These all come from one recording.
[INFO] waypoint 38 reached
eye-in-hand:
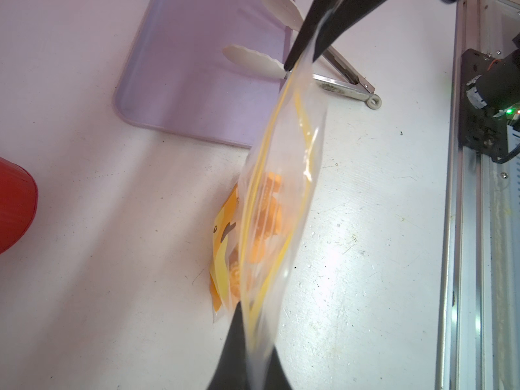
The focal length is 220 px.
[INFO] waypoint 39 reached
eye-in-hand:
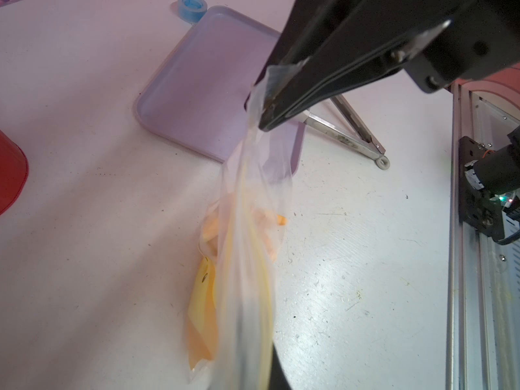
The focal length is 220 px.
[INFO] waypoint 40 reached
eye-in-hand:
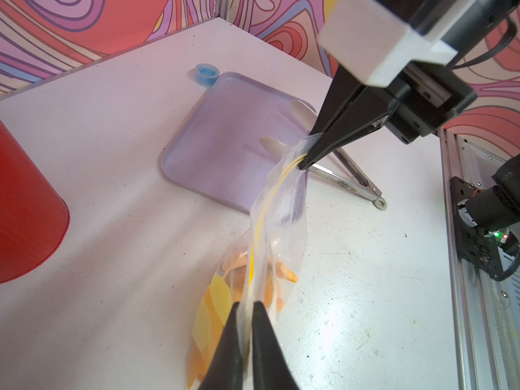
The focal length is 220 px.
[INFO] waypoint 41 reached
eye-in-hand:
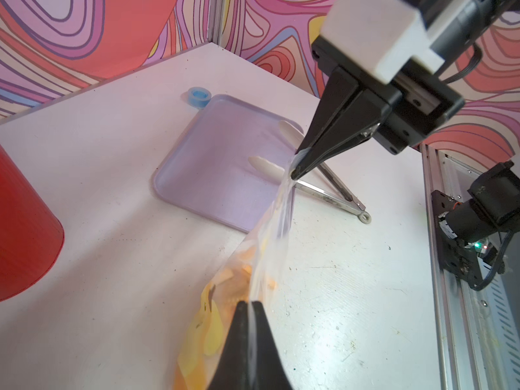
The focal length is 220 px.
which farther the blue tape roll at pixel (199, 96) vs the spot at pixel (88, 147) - the blue tape roll at pixel (199, 96)
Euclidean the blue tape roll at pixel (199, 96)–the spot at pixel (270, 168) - 0.231 metres
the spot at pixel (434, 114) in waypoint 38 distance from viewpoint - 0.366 metres
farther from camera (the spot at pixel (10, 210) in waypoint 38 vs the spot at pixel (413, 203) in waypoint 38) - the spot at pixel (413, 203) in waypoint 38
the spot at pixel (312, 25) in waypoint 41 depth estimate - 0.609 metres
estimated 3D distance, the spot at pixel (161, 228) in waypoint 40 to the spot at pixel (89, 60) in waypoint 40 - 0.373 metres
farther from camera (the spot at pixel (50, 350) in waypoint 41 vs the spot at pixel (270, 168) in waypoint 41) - the spot at pixel (270, 168) in waypoint 41
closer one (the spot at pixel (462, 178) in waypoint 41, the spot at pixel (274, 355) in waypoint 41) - the spot at pixel (274, 355) in waypoint 41
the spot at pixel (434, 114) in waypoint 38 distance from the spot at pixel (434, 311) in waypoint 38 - 0.277 metres
